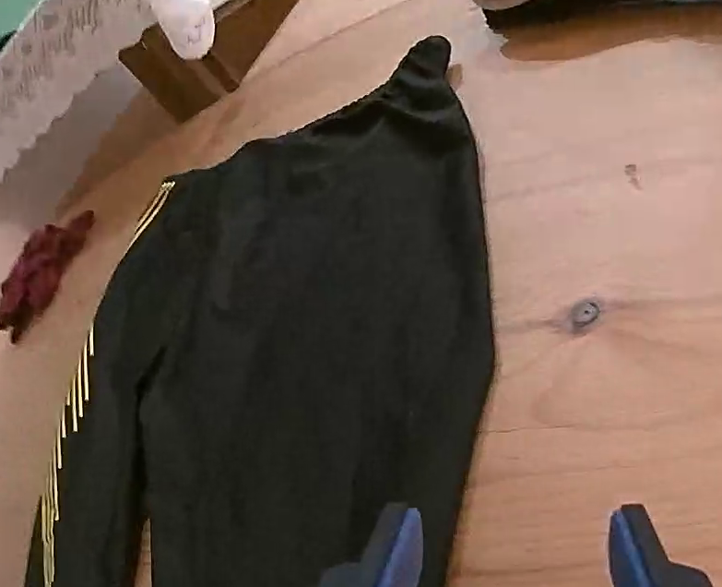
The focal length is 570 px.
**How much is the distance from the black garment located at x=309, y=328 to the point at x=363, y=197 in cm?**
about 9.1 centimeters

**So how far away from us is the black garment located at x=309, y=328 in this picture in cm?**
about 30.5 centimeters

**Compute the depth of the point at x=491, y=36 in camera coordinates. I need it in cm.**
about 39.2 centimeters

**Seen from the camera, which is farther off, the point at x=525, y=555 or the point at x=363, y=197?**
the point at x=363, y=197

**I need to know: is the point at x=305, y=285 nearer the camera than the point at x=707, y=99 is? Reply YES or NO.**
NO

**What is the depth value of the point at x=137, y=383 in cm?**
about 39.2 centimeters

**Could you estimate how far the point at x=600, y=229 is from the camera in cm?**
about 23.1 centimeters

